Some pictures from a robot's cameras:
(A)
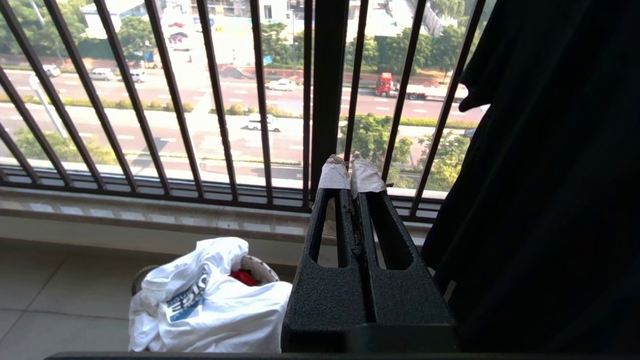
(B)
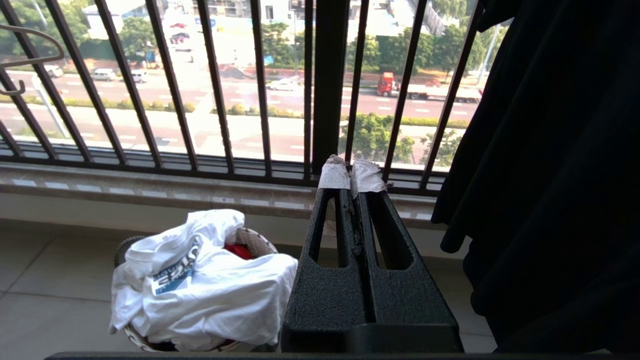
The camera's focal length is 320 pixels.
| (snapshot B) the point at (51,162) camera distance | 1164 millimeters |
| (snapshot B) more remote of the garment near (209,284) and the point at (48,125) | the point at (48,125) |
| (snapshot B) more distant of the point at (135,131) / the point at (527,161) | the point at (135,131) |
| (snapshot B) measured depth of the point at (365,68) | 849 millimeters |
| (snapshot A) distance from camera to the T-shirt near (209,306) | 826 millimeters |
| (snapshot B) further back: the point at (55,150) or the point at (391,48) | the point at (55,150) |
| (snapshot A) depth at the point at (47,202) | 1240 millimeters |
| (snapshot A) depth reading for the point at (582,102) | 321 millimeters |
